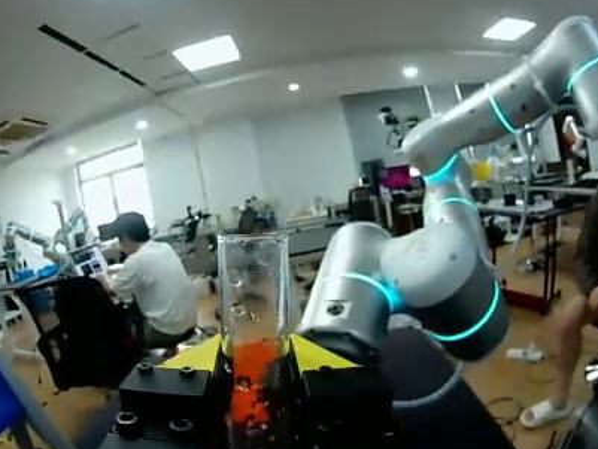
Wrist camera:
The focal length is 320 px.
Q: Estimate, in the real 3D scene, the distance from the surface at column 8, row 64 to the tube at column 254, row 339. Answer in meters.
A: 2.98 m
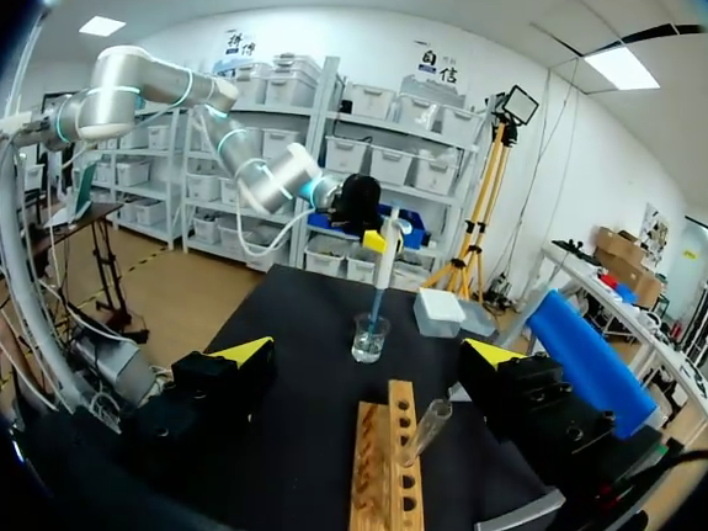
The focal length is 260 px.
Q: Estimate, in the real 3D scene, the distance from the tube at column 427, row 429 to the surface at column 271, row 423. Answer in meters.
A: 0.26 m
